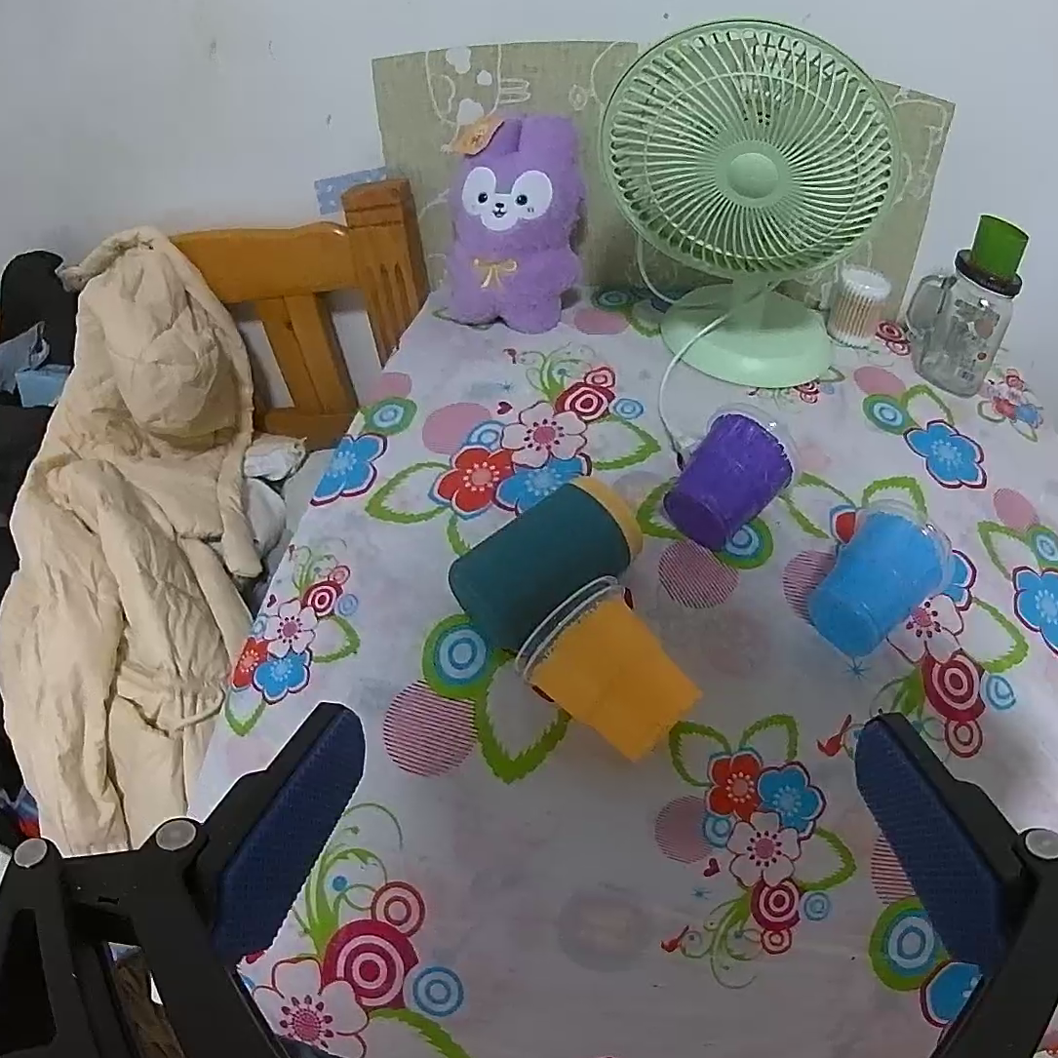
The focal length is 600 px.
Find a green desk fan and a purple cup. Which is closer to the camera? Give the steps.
Green desk fan: pixel (749, 144), depth ≈ 32.7 cm
Purple cup: pixel (733, 475), depth ≈ 37.8 cm
Depths: 32.7 < 37.8
Closer to the camera: green desk fan
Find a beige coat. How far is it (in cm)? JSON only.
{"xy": [121, 629], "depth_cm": 38.3}
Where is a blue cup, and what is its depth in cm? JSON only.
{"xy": [890, 567], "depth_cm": 32.7}
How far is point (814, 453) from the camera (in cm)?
47.1
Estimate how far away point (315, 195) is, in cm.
55.3
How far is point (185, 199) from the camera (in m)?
0.532
